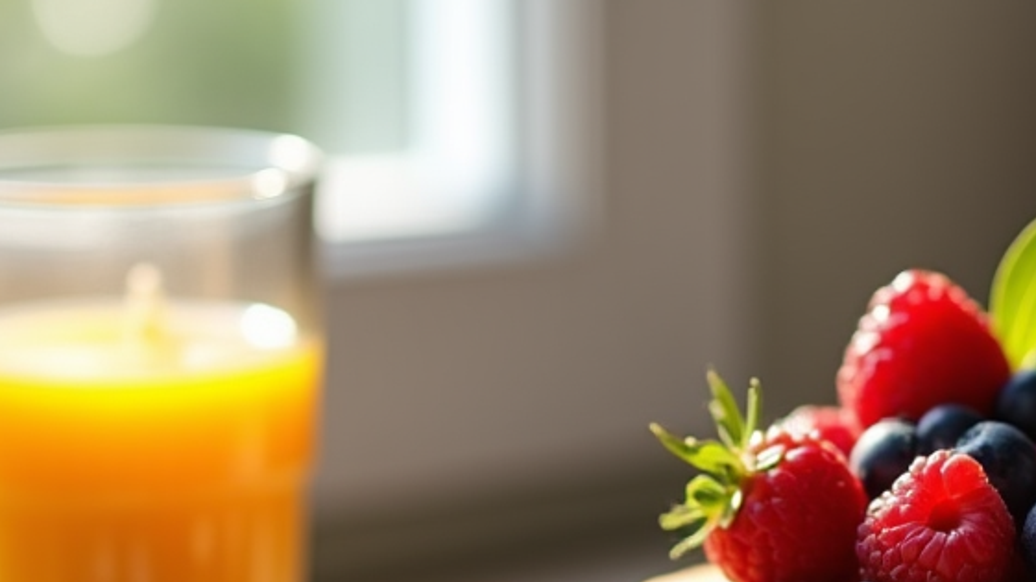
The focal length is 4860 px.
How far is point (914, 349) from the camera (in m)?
0.749
